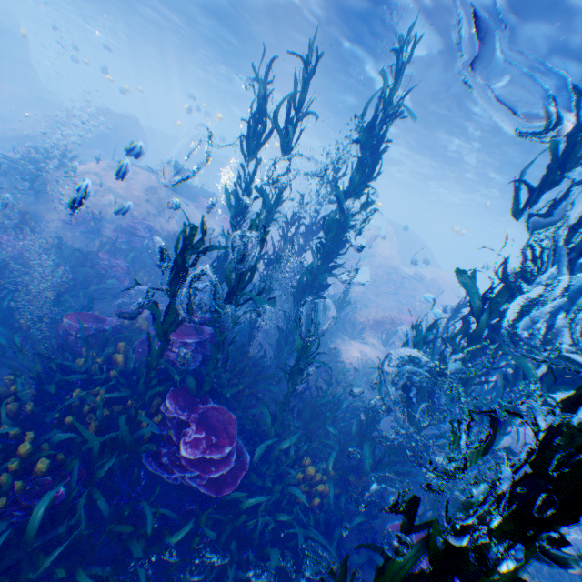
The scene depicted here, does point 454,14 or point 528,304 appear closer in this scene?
point 528,304

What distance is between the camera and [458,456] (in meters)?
5.30

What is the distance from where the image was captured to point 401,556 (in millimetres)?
1379

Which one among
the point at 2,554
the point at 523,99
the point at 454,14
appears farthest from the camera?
the point at 523,99

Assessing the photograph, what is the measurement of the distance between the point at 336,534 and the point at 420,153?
29.2 m

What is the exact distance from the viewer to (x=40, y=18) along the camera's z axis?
123 ft

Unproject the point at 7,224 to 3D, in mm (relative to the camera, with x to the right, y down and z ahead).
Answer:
(-9826, -2318, 10094)

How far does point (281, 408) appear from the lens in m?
6.13

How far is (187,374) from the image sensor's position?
17.7ft

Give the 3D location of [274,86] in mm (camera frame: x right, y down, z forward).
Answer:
(-1453, -17627, 25125)

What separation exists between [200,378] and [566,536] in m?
11.2

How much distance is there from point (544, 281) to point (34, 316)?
10.4 metres

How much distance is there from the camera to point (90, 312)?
22.8 ft

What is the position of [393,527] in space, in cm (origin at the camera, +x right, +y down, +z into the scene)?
(208, 481, 591)

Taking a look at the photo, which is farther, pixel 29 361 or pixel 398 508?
pixel 398 508

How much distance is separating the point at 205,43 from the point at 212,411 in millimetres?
26884

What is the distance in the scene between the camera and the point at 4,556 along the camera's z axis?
10.6 ft

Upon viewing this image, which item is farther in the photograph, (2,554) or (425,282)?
(425,282)

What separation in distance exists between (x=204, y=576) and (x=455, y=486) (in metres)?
4.66

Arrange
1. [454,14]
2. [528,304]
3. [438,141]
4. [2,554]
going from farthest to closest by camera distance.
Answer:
[438,141] > [454,14] > [528,304] > [2,554]

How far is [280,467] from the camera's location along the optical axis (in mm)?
6234

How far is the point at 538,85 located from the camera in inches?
448

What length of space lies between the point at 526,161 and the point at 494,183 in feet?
26.4
